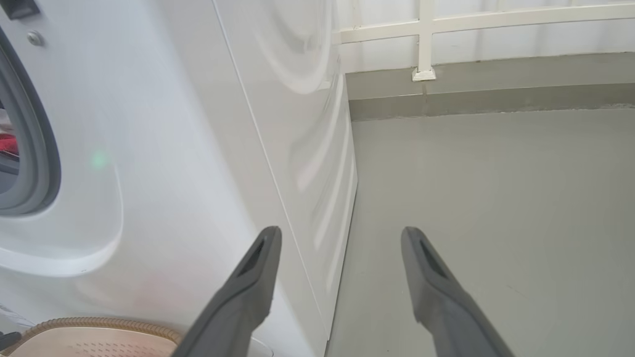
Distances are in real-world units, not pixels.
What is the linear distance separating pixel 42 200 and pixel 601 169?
3.140ft

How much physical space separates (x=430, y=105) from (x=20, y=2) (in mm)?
961

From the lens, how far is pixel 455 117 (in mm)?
949

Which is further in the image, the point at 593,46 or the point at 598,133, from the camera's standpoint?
the point at 593,46

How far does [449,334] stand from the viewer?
0.206 feet

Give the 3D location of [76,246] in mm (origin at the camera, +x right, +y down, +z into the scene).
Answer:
(-262, 73, 326)

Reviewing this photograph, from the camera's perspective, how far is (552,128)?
2.616 ft

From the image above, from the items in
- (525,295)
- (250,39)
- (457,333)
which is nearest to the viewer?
(457,333)

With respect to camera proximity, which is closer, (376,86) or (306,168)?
(306,168)

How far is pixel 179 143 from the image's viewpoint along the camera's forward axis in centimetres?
18.9

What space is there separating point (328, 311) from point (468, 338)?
0.406m

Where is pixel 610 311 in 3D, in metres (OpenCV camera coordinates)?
(0.428, 0.192, 0.389)

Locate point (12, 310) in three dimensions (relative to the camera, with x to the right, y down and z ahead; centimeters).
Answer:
(-52.0, 22.2, 48.9)

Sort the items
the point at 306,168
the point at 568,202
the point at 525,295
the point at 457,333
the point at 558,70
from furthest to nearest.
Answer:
the point at 558,70 > the point at 568,202 > the point at 525,295 > the point at 306,168 > the point at 457,333

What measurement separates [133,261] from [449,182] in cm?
64.4

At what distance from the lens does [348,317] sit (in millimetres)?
471

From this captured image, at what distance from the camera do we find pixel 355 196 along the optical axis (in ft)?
2.384

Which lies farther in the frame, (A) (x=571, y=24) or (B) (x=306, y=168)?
(A) (x=571, y=24)

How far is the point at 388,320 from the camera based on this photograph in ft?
1.485

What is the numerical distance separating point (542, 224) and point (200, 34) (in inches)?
25.05

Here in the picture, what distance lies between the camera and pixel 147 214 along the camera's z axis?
0.238 meters

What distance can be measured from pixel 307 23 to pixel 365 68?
85.0 centimetres

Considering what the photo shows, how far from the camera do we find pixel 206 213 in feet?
0.732
